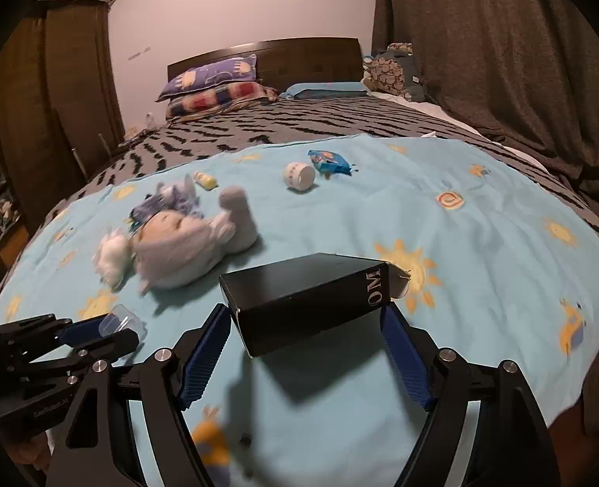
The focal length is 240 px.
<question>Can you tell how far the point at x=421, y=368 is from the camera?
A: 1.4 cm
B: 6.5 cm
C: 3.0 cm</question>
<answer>B: 6.5 cm</answer>
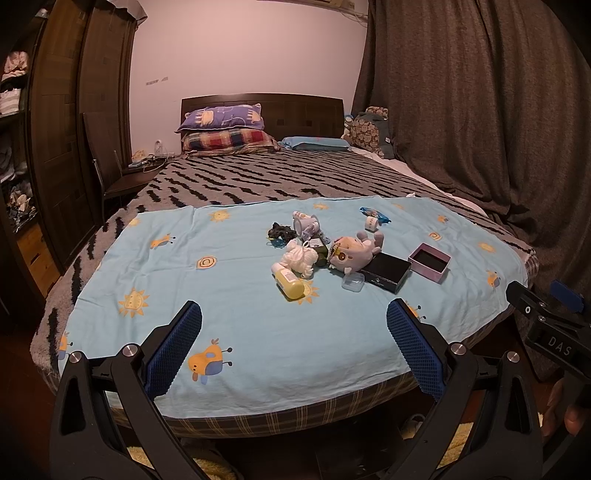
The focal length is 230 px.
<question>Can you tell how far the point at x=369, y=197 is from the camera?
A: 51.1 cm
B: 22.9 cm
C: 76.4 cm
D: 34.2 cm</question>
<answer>C: 76.4 cm</answer>
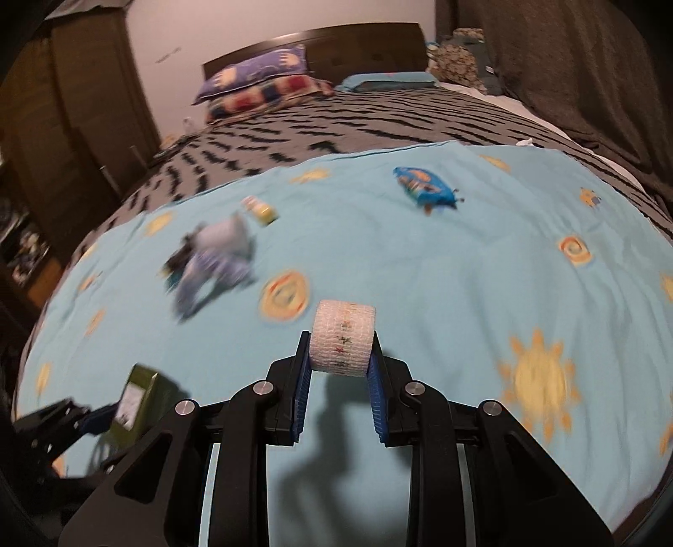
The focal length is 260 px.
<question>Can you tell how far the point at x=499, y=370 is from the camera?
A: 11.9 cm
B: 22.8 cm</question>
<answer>A: 11.9 cm</answer>
